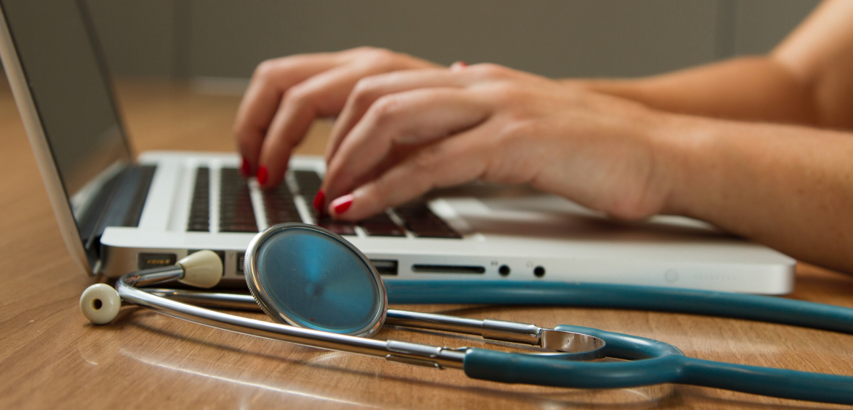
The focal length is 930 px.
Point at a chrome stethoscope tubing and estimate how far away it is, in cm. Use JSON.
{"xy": [340, 340], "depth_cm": 24.1}
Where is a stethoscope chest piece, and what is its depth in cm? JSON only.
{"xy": [314, 280], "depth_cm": 26.2}
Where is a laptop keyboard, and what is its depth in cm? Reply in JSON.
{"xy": [289, 213], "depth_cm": 37.8}
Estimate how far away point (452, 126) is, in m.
0.383
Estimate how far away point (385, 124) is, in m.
0.373
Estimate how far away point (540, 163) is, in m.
0.371
